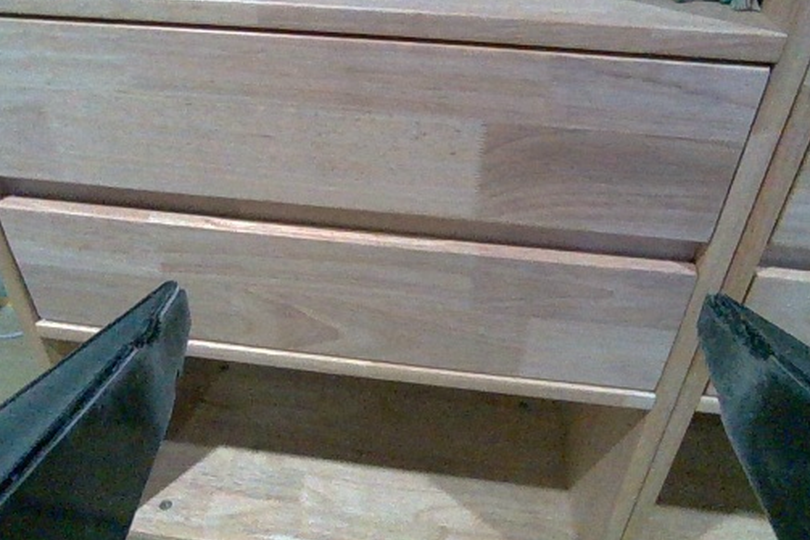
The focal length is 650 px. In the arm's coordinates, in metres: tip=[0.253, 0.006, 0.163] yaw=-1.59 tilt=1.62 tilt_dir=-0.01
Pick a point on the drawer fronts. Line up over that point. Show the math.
Drawer fronts: at (337, 128)
Where the gripper would land: (422, 517)
Gap right in the image: about -0.038 m
Gap up in the image: about 0.316 m
Image right, in the arm's axes = (cos(yaw), sin(yaw)) = (cos(-1.59), sin(-1.59)) = (-0.019, -1.000)
Image up, in the arm's axes = (-sin(yaw), cos(yaw)) = (1.000, -0.019)
Move = gap right * image right + gap up * image up = -0.038 * (-0.019, -1.000) + 0.316 * (1.000, -0.019) = (0.317, 0.032) m
New position = tip + move = (0.253, 0.006) + (0.317, 0.032) = (0.570, 0.038) m
Distance to move = sqrt(0.317^2 + 0.032^2) = 0.319 m
Lined up before moving (within 0.02 m)? 0.319 >= 0.02, so no
